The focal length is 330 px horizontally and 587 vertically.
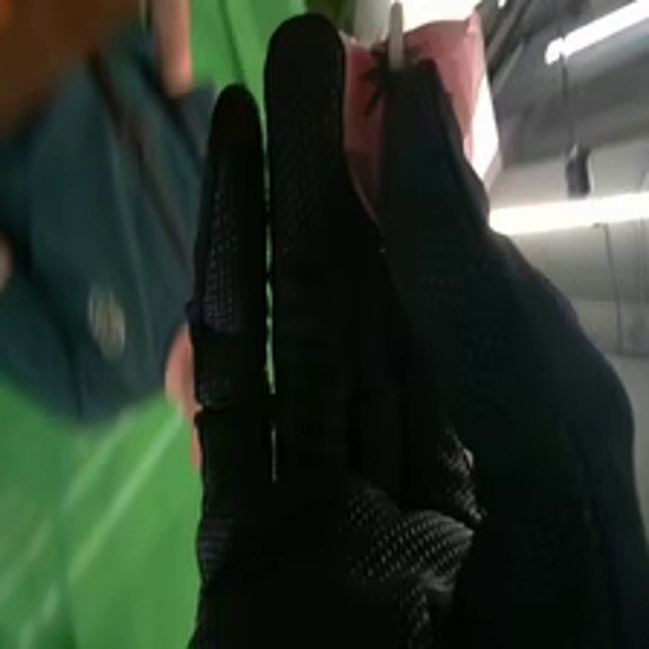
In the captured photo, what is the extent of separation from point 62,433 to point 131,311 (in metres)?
0.566

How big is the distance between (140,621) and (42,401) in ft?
2.461

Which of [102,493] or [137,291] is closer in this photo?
[137,291]

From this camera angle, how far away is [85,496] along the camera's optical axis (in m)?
1.078

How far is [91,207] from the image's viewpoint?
2.101 feet

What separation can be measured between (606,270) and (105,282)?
339.5 centimetres

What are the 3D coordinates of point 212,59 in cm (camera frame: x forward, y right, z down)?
(115.1, -40.5, -52.3)

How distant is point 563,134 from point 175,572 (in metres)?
3.556

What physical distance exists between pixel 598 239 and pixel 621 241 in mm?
146

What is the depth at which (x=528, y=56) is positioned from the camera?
3203 mm

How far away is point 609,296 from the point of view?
2652 millimetres

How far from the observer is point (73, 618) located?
1.072 m

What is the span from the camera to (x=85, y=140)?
0.620 metres

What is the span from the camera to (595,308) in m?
2.724

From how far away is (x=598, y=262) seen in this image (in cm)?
269.5

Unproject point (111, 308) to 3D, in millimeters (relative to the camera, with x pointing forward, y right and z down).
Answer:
(690, -459, -17)

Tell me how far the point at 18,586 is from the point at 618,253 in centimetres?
371.4

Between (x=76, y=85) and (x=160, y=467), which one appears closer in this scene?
(x=76, y=85)

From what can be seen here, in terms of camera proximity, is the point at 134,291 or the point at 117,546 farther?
the point at 117,546

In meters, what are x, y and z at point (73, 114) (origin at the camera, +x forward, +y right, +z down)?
(0.605, -0.473, -0.218)

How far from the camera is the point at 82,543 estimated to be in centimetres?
107.9
